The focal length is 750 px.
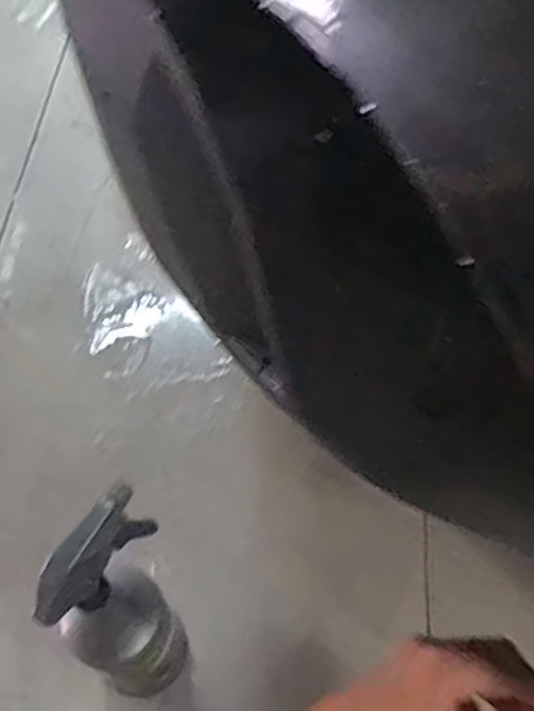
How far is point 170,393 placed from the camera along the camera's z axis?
962 millimetres

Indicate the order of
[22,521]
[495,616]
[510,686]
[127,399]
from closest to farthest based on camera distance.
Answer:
[510,686], [495,616], [22,521], [127,399]

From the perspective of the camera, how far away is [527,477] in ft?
1.465

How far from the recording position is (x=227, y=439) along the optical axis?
90.5 cm

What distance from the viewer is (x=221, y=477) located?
883 mm

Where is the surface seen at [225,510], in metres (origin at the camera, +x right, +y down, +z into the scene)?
(-0.049, 0.182, 0.864)

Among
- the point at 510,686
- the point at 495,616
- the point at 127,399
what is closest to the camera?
the point at 510,686

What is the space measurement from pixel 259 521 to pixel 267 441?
97mm

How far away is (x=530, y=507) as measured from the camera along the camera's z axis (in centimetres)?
44.4

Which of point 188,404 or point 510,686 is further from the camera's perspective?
point 188,404

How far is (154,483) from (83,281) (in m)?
0.323

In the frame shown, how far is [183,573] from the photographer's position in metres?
0.828

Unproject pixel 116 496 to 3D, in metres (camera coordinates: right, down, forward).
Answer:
(-0.109, 0.102, 0.533)

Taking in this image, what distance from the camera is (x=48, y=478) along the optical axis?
888mm

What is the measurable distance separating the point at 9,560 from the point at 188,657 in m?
0.239

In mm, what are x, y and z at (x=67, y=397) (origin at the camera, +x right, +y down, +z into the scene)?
(-254, 55, 944)

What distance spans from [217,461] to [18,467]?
0.242 metres

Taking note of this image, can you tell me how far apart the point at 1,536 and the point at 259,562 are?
30.5 centimetres

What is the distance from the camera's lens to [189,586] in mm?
820

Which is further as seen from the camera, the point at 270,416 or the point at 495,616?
the point at 270,416

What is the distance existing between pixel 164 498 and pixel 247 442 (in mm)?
120

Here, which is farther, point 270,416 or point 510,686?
point 270,416

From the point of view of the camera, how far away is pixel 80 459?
898mm
